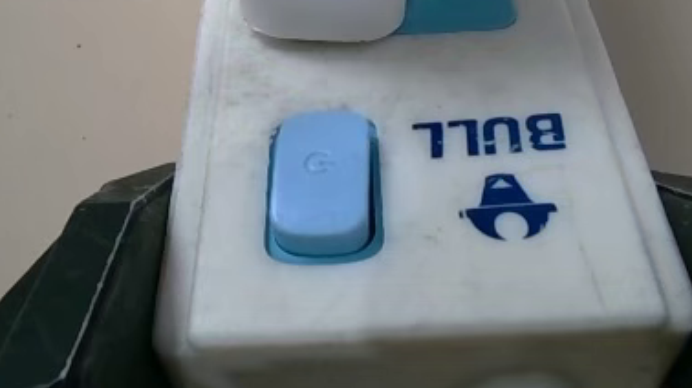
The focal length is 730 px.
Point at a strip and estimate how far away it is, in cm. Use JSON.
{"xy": [394, 231], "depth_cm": 7.9}
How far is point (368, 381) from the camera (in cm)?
7.6
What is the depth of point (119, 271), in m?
0.07
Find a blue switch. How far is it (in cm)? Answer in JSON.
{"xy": [319, 182], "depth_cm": 8.0}
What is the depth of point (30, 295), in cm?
6.5
